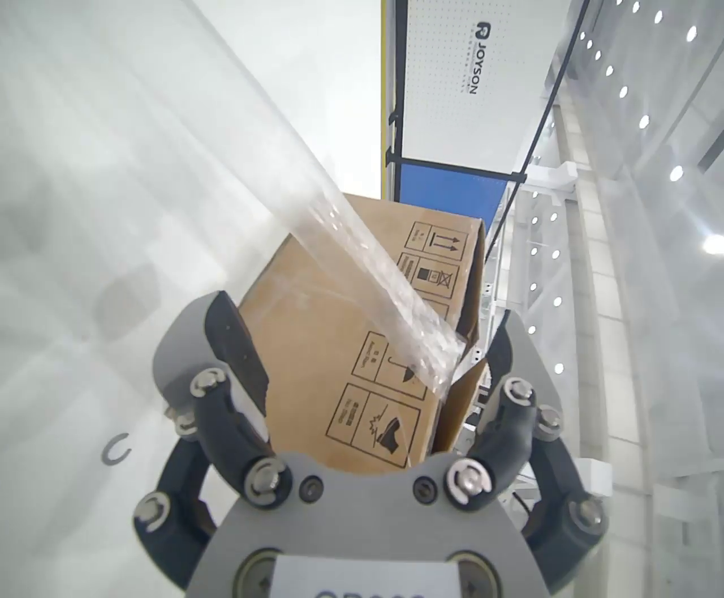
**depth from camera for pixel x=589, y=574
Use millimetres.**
About 4416 mm.

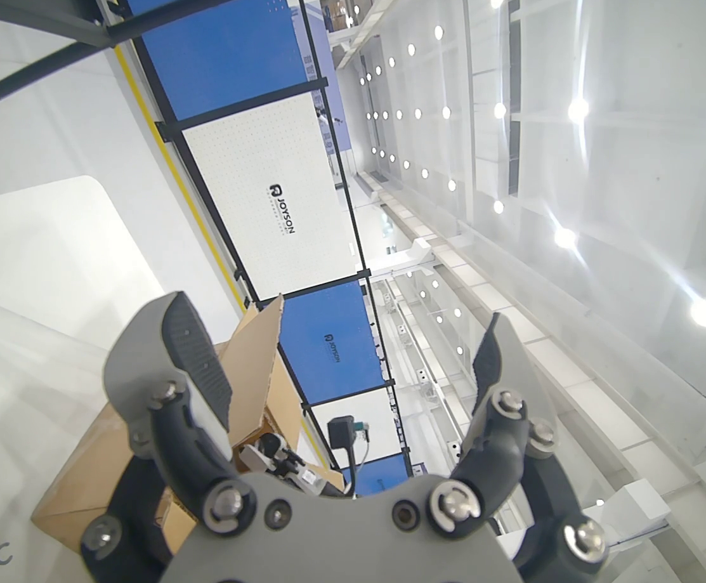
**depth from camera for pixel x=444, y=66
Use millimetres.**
About 9813 mm.

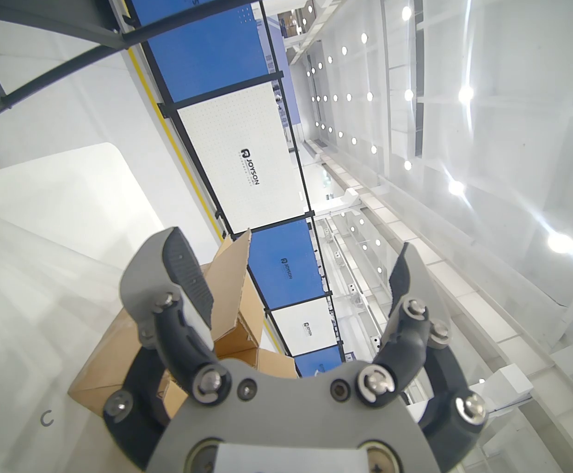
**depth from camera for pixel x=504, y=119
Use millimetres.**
About 5527 mm.

